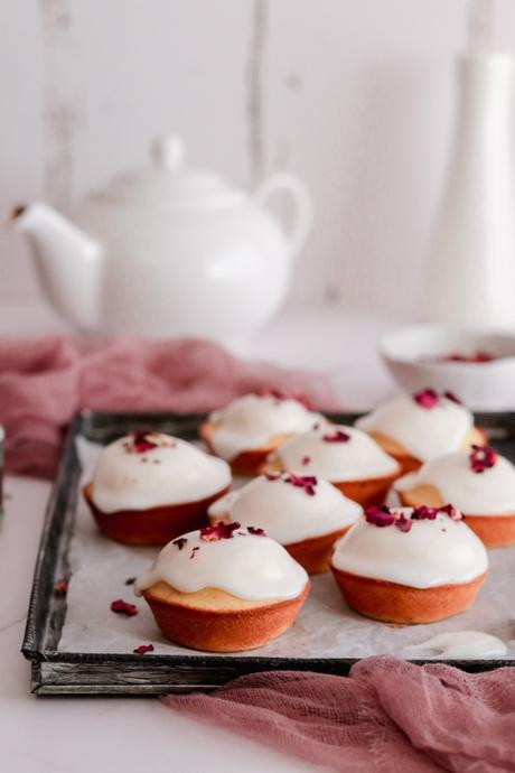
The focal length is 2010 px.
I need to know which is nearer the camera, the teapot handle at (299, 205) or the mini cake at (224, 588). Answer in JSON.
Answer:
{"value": "mini cake"}
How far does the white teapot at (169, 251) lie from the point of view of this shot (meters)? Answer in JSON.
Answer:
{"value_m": 1.43}
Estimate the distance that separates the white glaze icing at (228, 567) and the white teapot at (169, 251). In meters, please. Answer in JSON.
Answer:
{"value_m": 0.47}
